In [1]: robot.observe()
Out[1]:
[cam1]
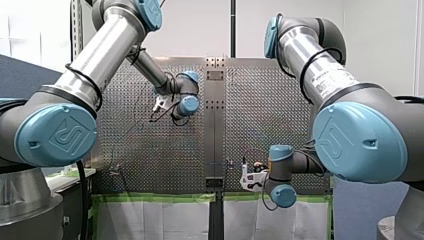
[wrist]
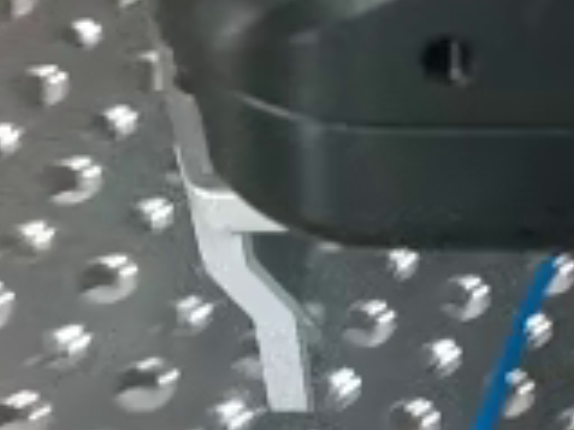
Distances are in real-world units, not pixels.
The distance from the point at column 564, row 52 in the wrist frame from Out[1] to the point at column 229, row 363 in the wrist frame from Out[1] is 11.8 cm.
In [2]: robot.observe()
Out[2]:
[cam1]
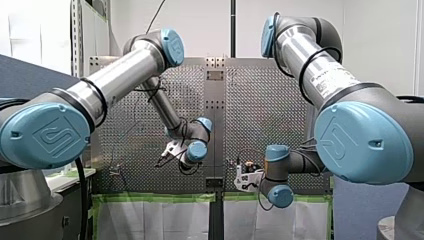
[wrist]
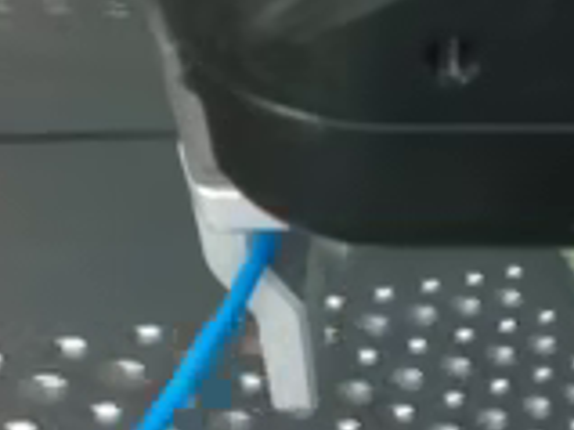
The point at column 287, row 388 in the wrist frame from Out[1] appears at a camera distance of 17.2 cm.
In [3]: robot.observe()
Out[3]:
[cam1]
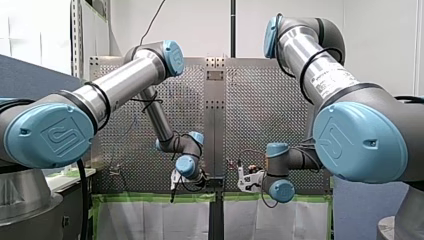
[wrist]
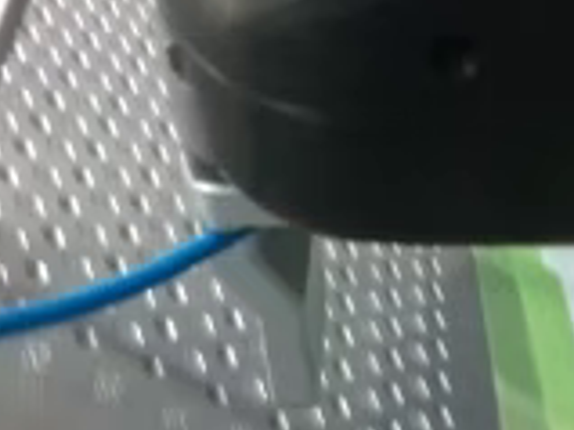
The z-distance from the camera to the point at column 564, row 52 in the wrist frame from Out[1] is 7.6 cm.
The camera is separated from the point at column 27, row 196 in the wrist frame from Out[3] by 36.2 cm.
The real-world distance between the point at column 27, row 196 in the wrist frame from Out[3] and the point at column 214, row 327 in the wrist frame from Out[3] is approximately 7.1 cm.
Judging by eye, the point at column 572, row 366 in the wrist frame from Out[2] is 33.8 cm from the camera.
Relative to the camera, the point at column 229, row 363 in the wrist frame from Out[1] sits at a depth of 18.5 cm.
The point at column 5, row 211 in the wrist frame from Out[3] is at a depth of 34.9 cm.
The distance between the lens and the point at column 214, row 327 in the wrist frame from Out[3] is 35.2 cm.
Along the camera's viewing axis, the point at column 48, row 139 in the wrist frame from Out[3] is 39.5 cm out.
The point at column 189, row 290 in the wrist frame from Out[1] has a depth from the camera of 19.1 cm.
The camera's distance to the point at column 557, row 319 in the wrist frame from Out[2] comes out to 35.3 cm.
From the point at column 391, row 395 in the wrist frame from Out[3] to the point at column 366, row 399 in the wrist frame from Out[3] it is 1.3 cm.
